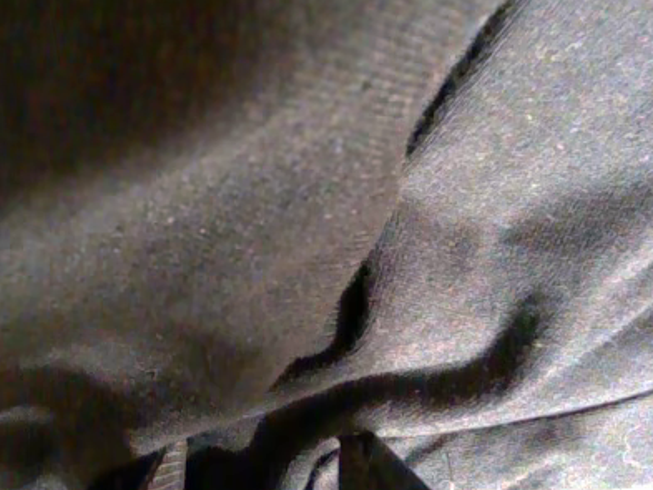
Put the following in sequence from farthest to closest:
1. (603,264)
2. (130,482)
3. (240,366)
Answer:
(603,264), (240,366), (130,482)

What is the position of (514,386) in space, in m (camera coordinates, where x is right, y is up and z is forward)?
(0.041, -0.031, 0.124)

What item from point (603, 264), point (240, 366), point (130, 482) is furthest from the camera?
point (603, 264)

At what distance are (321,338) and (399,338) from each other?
1.5 centimetres

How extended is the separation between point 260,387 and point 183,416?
0.014 metres

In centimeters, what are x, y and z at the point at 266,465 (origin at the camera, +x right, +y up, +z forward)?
(-1.3, -4.7, 11.2)

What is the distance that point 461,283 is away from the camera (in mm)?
104

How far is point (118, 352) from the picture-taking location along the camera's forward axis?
8.1 cm

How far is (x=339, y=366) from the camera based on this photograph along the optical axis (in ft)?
0.328

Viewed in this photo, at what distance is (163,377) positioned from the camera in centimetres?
8.5

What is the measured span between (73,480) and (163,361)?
0.101 feet

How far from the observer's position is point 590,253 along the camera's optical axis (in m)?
0.114

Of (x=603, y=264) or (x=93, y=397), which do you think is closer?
(x=93, y=397)

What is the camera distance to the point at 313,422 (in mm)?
110

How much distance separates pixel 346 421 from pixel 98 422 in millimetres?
49

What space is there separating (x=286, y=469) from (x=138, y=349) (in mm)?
48

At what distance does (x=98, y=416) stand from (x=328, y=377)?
0.041 metres

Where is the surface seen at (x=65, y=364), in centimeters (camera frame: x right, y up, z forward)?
(-4.0, -1.9, 7.9)

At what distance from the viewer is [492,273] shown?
0.107 meters

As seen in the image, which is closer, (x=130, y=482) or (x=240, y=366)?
(x=130, y=482)

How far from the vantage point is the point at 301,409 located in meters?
0.110

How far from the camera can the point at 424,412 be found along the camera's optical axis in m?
0.119
